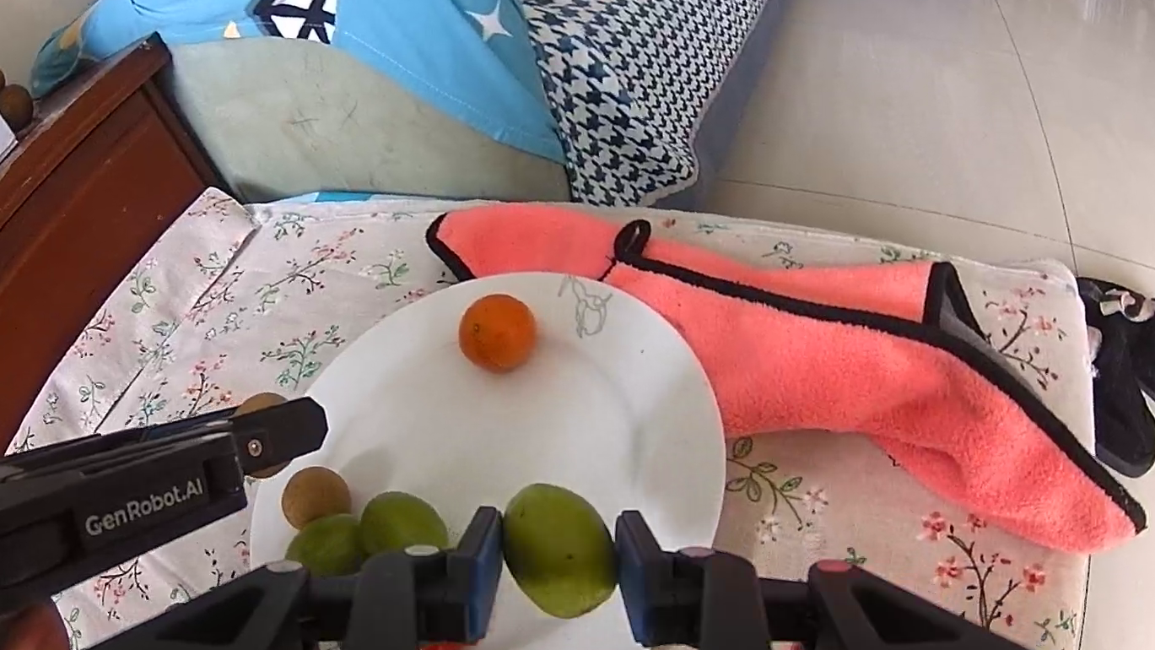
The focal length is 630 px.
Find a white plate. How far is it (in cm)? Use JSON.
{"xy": [631, 416], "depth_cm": 23.6}
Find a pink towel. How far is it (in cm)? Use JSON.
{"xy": [859, 349], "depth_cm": 18.9}
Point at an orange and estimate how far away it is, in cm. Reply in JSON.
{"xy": [496, 332], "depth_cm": 25.6}
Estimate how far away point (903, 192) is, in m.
0.73
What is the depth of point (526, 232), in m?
0.31
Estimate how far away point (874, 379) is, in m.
0.19
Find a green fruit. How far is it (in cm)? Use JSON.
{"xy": [559, 560], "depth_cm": 13.0}
